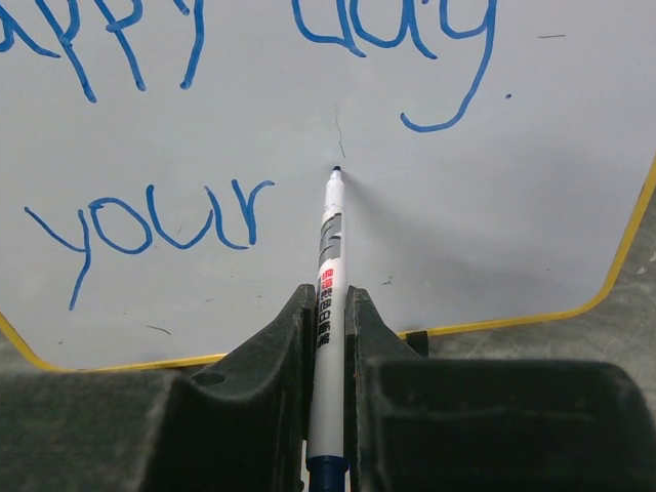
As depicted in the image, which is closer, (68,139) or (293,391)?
(293,391)

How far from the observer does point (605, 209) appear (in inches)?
8.72

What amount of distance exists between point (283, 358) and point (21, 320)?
0.224 meters

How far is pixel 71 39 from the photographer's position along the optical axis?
0.163m

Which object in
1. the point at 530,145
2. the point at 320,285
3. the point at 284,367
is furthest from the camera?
the point at 530,145

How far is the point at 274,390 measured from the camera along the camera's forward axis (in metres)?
0.072

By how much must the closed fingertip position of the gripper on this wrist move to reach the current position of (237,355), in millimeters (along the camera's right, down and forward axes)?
(-22, 5, -54)

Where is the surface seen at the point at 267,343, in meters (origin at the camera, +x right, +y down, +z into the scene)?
(-0.013, 0.022, 0.100)

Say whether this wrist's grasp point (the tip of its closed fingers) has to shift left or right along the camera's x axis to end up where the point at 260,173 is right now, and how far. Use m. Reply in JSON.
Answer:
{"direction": "left", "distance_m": 0.033}

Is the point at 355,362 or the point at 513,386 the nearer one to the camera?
the point at 513,386

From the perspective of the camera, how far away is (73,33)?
0.532ft

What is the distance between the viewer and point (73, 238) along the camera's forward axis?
21.8 cm

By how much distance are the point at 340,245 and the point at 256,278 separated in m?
0.093

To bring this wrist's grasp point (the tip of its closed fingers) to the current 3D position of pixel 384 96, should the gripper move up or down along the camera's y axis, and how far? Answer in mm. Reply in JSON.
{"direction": "up", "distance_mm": 79}

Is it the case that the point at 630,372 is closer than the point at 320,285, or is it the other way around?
the point at 320,285

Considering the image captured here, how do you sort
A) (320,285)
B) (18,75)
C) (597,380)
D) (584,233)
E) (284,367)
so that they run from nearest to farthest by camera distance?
(597,380), (284,367), (320,285), (18,75), (584,233)

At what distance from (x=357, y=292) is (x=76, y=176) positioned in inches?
5.43

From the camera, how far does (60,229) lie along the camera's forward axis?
21.4 cm

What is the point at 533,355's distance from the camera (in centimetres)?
29.3

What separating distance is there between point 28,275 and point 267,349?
0.191 metres

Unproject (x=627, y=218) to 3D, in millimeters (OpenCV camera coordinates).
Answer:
(159, -14, 225)

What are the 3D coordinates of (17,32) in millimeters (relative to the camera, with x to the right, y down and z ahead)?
(-109, -75, 161)

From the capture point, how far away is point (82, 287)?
0.778 ft

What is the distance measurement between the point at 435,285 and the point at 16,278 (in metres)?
0.218

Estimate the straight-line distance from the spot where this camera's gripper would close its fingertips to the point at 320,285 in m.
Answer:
0.009

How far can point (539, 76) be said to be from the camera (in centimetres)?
17.7

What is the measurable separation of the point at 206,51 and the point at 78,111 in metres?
0.058
